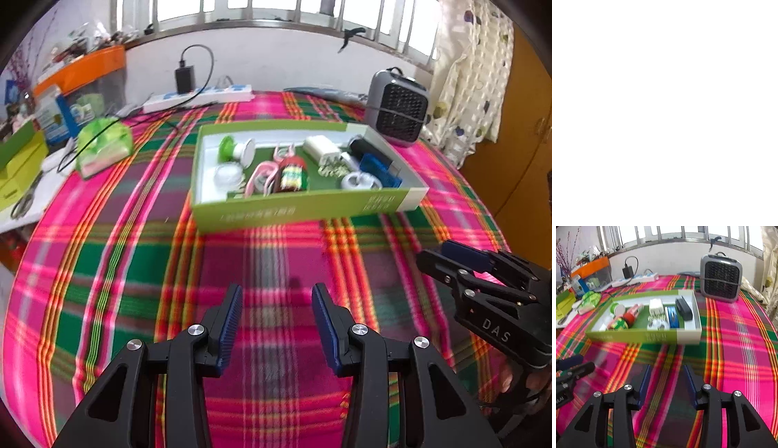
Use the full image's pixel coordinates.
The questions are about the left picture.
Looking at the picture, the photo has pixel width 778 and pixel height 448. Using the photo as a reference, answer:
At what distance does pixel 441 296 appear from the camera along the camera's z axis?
0.483 feet

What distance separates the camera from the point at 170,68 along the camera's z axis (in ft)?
1.414

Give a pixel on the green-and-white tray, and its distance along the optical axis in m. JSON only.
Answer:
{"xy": [303, 207], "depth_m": 0.169}

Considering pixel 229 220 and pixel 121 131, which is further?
pixel 121 131

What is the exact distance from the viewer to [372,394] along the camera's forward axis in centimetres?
4.4

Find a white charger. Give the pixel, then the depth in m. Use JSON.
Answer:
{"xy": [320, 148], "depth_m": 0.234}

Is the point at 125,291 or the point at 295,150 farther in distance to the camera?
the point at 295,150

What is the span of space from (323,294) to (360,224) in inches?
4.38

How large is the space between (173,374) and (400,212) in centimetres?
24.3

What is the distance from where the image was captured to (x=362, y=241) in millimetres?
179

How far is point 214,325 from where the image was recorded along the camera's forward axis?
82 millimetres

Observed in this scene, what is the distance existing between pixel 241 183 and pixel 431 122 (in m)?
0.703

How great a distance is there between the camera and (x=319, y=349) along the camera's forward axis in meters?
0.122

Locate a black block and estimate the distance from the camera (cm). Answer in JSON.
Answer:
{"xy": [369, 151], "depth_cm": 23.7}

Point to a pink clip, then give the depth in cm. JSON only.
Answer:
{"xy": [263, 174], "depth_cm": 20.2}

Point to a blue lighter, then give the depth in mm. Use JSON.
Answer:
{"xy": [379, 169], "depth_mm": 207}

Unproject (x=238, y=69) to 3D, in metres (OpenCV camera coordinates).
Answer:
(-0.110, -0.490, 0.483)

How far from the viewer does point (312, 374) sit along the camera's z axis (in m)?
0.111

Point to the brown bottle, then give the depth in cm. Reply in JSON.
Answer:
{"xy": [292, 174], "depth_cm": 17.6}

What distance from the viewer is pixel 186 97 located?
0.359 meters

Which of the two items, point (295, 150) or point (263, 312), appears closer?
point (263, 312)

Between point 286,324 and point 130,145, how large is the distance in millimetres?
312

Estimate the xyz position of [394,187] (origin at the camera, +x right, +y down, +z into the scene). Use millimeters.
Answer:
(128, -51, 199)
